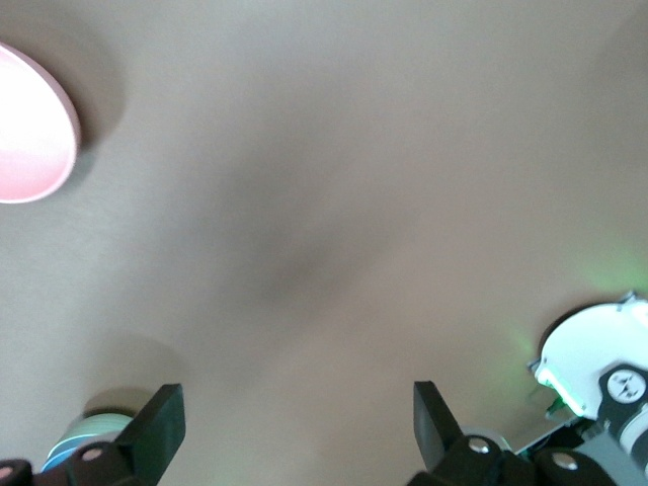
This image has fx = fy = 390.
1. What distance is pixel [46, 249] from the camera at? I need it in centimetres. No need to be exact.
43 centimetres, roughly.
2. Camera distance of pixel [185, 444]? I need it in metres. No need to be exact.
About 0.62 metres.
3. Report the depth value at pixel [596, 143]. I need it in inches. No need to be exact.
I'd say 17 inches.
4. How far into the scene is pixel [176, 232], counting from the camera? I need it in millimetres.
430 millimetres, roughly.
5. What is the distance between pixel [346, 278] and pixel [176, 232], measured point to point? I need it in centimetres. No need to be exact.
Approximately 21 centimetres.
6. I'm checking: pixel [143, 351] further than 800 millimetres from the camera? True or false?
false
